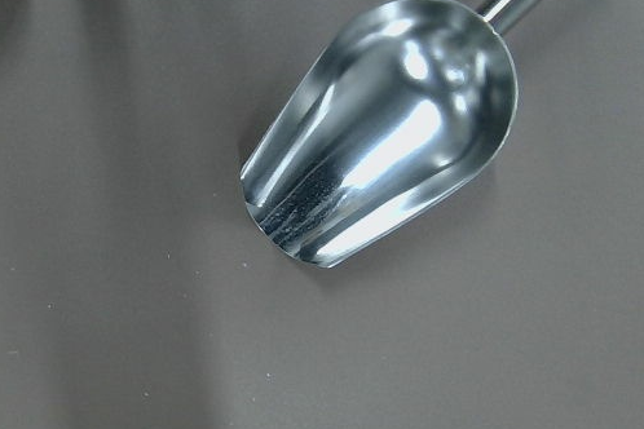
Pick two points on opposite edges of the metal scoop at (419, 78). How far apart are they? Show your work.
Actual size ≈ 9.4 cm
Edge pixels: (350, 22), (502, 145)
Size in pixels = √((502 − 350)² + (145 − 22)²) = 196 px
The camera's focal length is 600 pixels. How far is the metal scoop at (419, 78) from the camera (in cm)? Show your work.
Distance = focal length × actual size / size in pixels = 600 × 9.4 / 196 = 28.8 cm
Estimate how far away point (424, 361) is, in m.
0.330
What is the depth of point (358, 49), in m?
0.300
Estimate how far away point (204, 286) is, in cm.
33.8
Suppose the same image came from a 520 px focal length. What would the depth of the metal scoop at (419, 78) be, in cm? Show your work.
Distance = focal length × actual size / size in pixels = 520 × 9.4 / 196 = 24.9 cm
